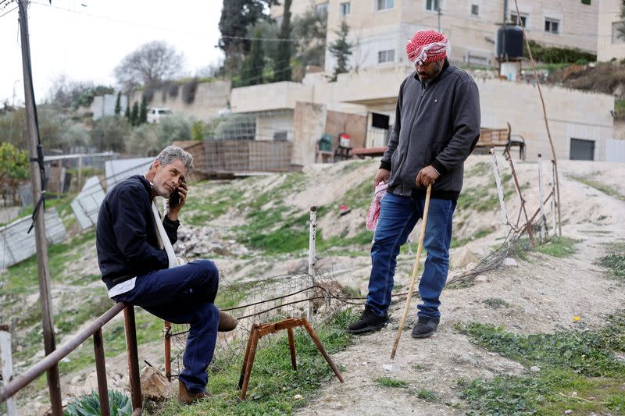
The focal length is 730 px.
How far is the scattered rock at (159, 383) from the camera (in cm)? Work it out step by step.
Edges: (152, 366), (152, 400)
True span: about 25.3 cm
Apparent span = 400 - 366 = 34 px
Depth = focal length * true span / apparent span = 730 * 25.3 / 34 = 543.2 cm
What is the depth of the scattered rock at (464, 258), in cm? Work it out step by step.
Edges: (449, 265), (476, 255)
True span: about 35.6 cm
Apparent span = sqrt((476 - 449)^2 + (265 - 255)^2) = 29 px
Depth = focal length * true span / apparent span = 730 * 35.6 / 29 = 896.1 cm
